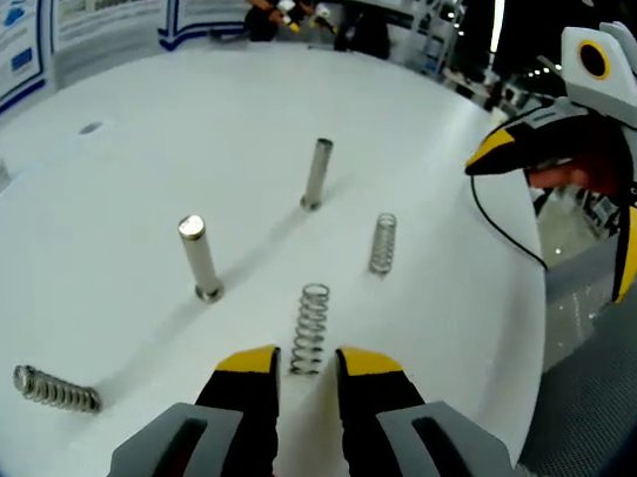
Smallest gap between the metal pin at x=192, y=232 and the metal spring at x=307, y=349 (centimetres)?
4.6

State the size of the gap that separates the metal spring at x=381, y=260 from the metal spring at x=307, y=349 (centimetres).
3.5

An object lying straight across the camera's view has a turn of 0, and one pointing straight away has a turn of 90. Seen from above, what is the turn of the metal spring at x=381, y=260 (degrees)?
74

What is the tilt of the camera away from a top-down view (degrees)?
42

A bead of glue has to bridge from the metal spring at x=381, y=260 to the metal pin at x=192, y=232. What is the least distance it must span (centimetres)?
9.6

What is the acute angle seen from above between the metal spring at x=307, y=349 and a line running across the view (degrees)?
84

